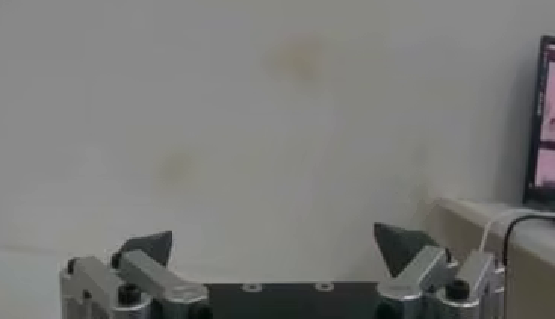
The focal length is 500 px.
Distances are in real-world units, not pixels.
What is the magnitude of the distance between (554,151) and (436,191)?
0.586 ft

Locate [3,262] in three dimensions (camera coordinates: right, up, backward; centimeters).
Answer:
(-34.5, -12.9, -61.9)

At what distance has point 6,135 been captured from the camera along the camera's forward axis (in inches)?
25.73

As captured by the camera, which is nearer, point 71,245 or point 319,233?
point 71,245

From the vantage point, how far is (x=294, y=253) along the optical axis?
0.750 meters

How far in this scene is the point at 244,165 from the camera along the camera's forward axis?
71.7cm

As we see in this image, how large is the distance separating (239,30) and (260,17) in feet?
0.117

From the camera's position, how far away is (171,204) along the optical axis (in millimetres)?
705

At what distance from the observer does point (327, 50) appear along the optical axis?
715 millimetres

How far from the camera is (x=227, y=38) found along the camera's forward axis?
0.686 meters

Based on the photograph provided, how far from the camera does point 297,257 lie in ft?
2.466

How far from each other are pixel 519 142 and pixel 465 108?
11.0cm

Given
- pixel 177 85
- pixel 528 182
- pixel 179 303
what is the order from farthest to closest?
pixel 528 182, pixel 177 85, pixel 179 303

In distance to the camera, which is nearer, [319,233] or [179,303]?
[179,303]

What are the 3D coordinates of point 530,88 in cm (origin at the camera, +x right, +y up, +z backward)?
(39.2, 11.1, -78.5)

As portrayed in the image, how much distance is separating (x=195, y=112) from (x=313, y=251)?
27.0 cm

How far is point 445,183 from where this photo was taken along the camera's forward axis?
2.561 ft

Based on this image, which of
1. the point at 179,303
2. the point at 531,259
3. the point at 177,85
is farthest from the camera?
the point at 177,85

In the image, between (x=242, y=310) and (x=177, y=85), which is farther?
(x=177, y=85)

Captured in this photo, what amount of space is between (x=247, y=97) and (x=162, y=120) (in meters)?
0.123

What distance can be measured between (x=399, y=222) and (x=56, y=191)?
1.646ft

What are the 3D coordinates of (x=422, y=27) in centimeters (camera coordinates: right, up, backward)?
(21.5, 19.5, -73.7)

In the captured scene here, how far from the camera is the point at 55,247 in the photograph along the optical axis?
682 millimetres
